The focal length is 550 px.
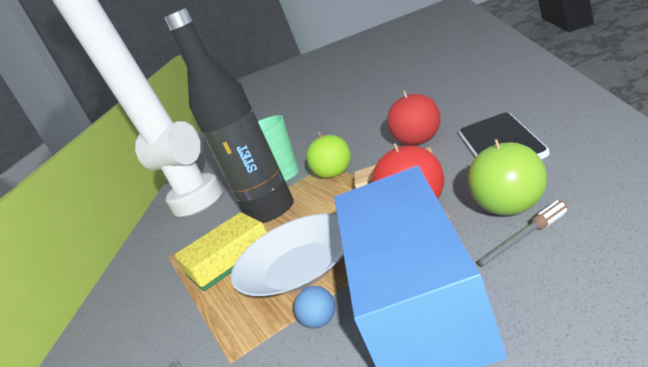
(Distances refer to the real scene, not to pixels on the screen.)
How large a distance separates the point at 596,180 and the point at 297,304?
33.5 centimetres

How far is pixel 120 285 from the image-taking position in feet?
2.565

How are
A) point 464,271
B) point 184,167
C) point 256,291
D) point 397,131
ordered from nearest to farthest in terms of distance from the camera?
point 464,271 < point 256,291 < point 397,131 < point 184,167

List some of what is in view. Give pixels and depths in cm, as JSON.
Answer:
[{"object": "screwdriver", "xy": [536, 224], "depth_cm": 53.0}, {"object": "bottle", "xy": [231, 128], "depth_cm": 72.3}, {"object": "sponge", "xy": [219, 250], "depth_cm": 67.7}, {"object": "box", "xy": [413, 278], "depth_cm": 40.5}]

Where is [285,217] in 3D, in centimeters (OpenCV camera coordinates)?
(-5.4, 4.8, 77.2)

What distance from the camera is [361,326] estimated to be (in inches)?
15.50

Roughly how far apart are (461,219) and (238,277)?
10.20 inches

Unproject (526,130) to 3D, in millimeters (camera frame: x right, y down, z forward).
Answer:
(263, -69, 713)

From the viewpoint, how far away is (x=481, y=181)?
1.811 ft

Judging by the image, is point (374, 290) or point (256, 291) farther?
point (256, 291)

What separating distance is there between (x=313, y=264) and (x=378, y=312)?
9.52 inches

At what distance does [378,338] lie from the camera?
0.399 metres

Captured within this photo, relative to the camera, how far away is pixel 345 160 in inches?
31.79

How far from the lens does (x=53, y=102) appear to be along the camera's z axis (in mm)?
2109

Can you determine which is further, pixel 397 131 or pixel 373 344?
pixel 397 131

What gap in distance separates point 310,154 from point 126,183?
24.56 inches

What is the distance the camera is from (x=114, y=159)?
4.068 feet

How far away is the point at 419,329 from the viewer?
398 mm
